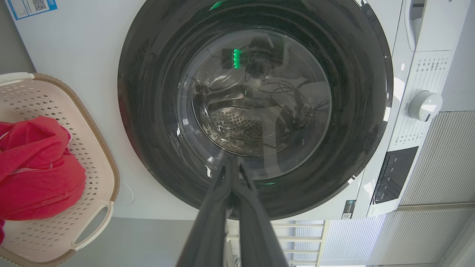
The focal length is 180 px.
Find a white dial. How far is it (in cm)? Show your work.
Pixel: (426, 103)
Edges: (421, 120), (429, 91)
Apparent size = sqrt((429 - 421)^2 + (120 - 91)^2) = 30 px
True size ≈ 4.9 cm
Depth = focal length * true size / apparent size = 180 * 4.9 / 30 = 29.4 cm
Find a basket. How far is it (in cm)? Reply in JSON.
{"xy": [40, 245], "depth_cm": 28.6}
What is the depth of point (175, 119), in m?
0.36
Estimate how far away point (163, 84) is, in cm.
30.7
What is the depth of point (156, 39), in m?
0.27
